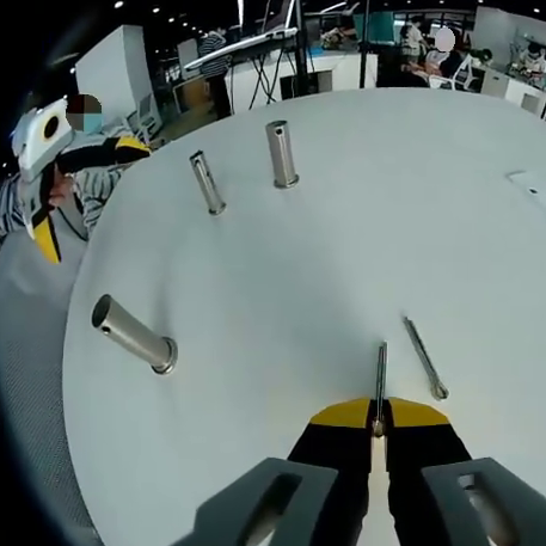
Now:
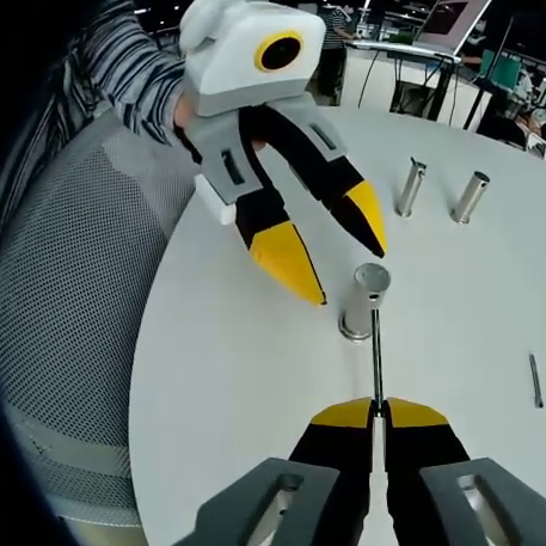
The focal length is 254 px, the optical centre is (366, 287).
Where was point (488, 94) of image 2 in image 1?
[373, 56]
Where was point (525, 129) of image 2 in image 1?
[423, 75]
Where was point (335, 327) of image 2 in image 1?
[149, 364]
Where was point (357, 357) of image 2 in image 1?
[167, 390]
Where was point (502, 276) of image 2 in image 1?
[345, 224]
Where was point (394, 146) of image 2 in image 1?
[231, 143]
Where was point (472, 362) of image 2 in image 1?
[295, 360]
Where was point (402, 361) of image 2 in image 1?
[205, 383]
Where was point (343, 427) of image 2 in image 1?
on the gripper
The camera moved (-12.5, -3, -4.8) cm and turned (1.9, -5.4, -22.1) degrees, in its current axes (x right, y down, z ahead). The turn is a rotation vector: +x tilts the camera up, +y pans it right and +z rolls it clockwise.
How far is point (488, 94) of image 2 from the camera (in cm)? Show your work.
Same point in image 1: (373, 56)
Lens distortion: too large to triangulate
Estimated depth ≈ 137.5 cm
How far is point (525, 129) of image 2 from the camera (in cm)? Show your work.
Same point in image 1: (423, 75)
Lens distortion: too large to triangulate
Estimated depth ≈ 156.5 cm
